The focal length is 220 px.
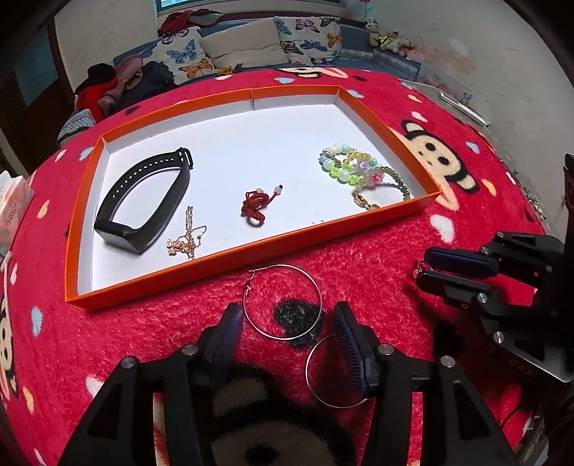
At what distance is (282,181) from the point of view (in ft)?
0.57

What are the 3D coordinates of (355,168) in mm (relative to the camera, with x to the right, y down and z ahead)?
(58, -70, 174)

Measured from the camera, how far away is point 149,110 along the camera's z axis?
23.5cm

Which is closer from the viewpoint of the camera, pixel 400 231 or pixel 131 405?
pixel 131 405

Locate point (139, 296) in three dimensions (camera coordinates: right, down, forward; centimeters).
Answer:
(-9.7, 3.1, 11.8)

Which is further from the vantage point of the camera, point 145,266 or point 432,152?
point 432,152

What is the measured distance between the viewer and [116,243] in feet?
0.42

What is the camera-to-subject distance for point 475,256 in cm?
11.3

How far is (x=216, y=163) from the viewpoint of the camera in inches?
6.98

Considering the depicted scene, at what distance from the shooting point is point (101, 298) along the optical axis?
0.323 ft

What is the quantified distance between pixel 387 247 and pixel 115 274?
208 millimetres

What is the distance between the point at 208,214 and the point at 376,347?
5.40 inches

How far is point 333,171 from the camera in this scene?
0.584 feet

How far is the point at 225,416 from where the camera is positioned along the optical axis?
0.10m

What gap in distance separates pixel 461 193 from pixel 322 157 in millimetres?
180

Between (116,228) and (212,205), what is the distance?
75 mm

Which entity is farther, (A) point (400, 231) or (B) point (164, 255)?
(A) point (400, 231)

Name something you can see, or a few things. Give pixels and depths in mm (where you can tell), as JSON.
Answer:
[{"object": "beaded bracelets", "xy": [353, 172]}, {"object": "red knotted cord", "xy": [257, 208]}, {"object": "gold chain", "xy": [187, 238]}, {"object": "red blanket", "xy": [359, 251], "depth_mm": 154}, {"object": "black wristband", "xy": [144, 204], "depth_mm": 153}, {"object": "orange tray", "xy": [383, 131], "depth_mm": 193}]
